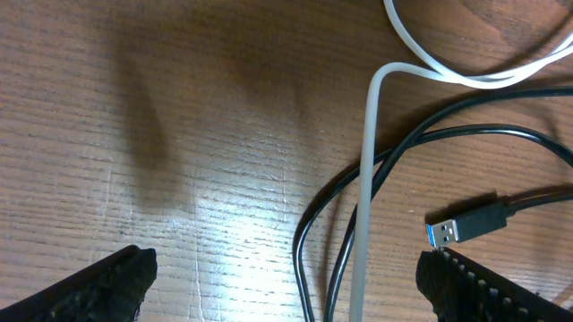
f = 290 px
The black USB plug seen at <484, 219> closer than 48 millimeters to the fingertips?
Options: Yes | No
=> No
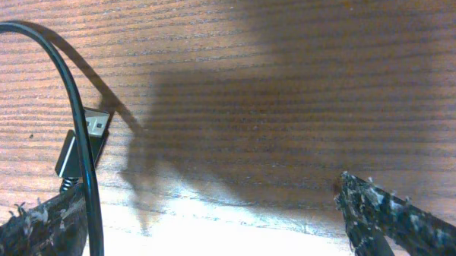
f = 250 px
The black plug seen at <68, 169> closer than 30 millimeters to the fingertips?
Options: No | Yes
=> No
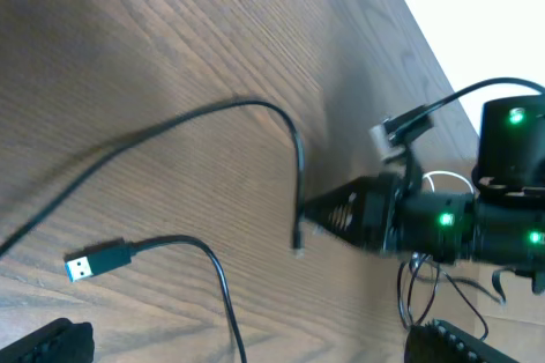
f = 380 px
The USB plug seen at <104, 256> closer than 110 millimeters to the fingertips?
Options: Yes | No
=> No
